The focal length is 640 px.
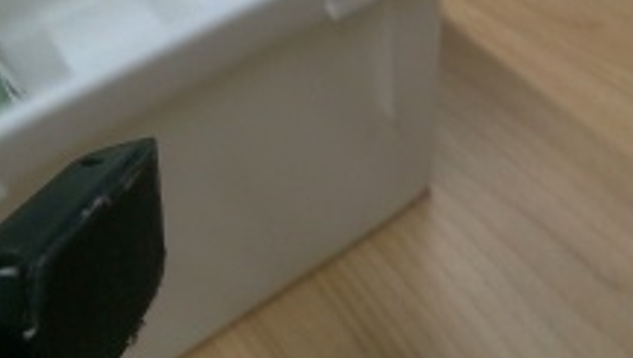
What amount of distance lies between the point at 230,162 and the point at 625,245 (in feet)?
0.48

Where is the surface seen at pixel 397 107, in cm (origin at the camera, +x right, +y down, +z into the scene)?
(2.3, -2.1, 18.2)

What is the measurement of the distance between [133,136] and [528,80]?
0.19 m

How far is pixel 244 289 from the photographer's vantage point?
203 millimetres

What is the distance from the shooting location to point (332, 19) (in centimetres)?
14.0

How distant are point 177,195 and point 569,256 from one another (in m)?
0.14

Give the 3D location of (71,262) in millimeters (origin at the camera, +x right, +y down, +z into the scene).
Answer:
(-27, 9, 72)

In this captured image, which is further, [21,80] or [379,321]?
[21,80]

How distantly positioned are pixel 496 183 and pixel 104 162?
17.9 cm

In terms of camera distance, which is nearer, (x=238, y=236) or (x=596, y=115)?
(x=238, y=236)

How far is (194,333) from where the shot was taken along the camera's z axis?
0.667ft

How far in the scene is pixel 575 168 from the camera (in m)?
0.24

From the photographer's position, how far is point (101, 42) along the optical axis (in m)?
0.32

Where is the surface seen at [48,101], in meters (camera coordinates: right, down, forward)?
(-0.048, -0.014, 0.116)

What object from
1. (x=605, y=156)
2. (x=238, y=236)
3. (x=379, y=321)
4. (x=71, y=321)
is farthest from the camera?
(x=605, y=156)

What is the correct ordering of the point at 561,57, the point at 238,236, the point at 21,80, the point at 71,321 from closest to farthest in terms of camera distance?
the point at 71,321, the point at 238,236, the point at 561,57, the point at 21,80

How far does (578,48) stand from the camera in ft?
0.90

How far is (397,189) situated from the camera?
21.9 centimetres

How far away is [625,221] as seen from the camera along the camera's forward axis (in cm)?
22.3

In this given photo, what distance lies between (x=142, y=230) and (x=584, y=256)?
174 millimetres

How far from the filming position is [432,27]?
167 mm

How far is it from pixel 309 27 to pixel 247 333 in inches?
4.70
